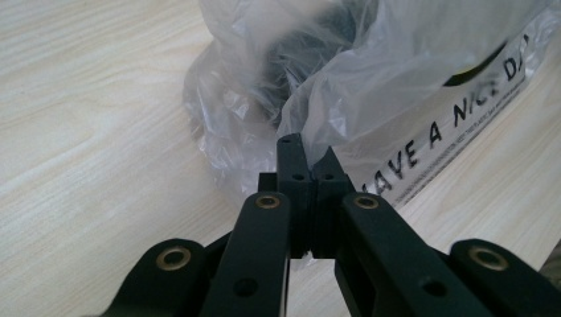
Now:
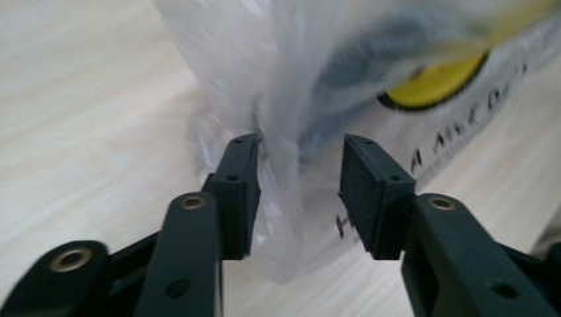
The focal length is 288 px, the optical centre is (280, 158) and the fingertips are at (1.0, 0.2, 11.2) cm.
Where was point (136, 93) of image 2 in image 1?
[124, 45]
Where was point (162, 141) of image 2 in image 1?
[153, 103]
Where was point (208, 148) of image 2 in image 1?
[208, 111]
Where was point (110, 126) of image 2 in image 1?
[92, 82]
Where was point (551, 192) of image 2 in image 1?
out of view
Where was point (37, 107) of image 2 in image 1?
[3, 58]
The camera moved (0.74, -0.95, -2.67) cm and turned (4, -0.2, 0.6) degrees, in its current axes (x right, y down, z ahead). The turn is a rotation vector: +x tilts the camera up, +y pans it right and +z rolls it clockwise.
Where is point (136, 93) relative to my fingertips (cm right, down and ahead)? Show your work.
Same point in image 1: (124, 45)
Lens distortion: small
Without the rotation = (124, 45) rotated by (-4, 0.2, -0.6) degrees = (128, 69)
Disparity in y = 69 − 93 = -24 px
Pixels from centre = 69 − 158 = -89 px
Depth = (focal length × move down − pixels from centre × move ahead) ÷ disparity = (288 × (-0.95) − (-89) × (-2.67)) ÷ (-24) = (-273.6 − 237.63) ÷ (-24) = -511.23 ÷ (-24) = 21.3 cm
Right of the camera = (x − centre x) × depth ÷ focal length = (136 − 280) × 21.3 ÷ 288 = -10.7 cm
Down from the camera = (y − centre y) × depth ÷ focal length = (93 − 158) × 21.3 ÷ 288 = -4.8 cm
From the fingertips = (right, down, depth) − fingertips = (-10.7, -4.8, 21.3) − (1.0, 0.2, 11.2) = (-11.7, -5.0, 10.1) cm
Would closing now pinch that exact spot? no
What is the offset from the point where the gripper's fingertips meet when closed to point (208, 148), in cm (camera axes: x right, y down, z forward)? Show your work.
Same point in image 1: (208, 111)
Lens distortion: small
Without the rotation = (208, 111) rotated by (-4, 0.2, -0.6) degrees = (209, 132)
Disparity in y = 132 − 148 = -16 px
Pixels from centre = 132 − 158 = -26 px
Depth = (focal length × move down − pixels from centre × move ahead) ÷ disparity = (288 × (-0.95) − (-26) × (-2.67)) ÷ (-16) = (-273.6 − 69.42) ÷ (-16) = -343.02 ÷ (-16) = 21.4 cm
Right of the camera = (x − centre x) × depth ÷ focal length = (208 − 280) × 21.4 ÷ 288 = -5.3 cm
Down from the camera = (y − centre y) × depth ÷ focal length = (148 − 158) × 21.4 ÷ 288 = -0.7 cm
From the fingertips = (right, down, depth) − fingertips = (-5.3, -0.7, 21.4) − (1.0, 0.2, 11.2) = (-6.3, -0.9, 10.2) cm
Would closing now pinch that exact spot? no
